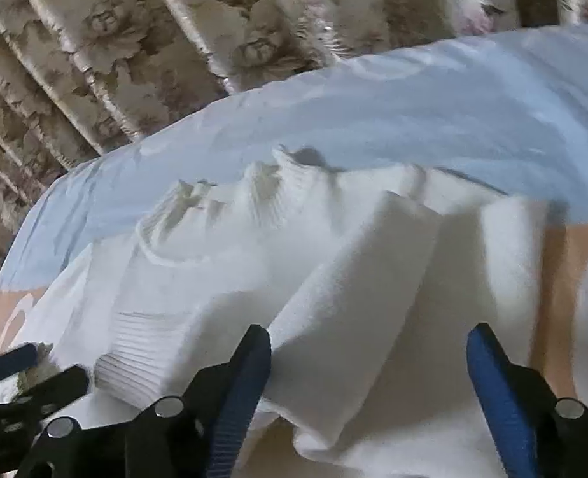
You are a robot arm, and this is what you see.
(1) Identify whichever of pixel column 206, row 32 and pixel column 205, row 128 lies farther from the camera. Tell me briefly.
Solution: The more distant is pixel column 206, row 32.
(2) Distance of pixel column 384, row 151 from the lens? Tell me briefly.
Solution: About 26.8 centimeters from the camera.
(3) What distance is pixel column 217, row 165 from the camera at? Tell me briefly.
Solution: Estimated at 36.5 centimeters.
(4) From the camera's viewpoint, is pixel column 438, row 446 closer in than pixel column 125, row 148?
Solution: Yep.
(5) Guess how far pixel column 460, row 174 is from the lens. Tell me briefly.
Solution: It's roughly 22.4 centimeters from the lens.
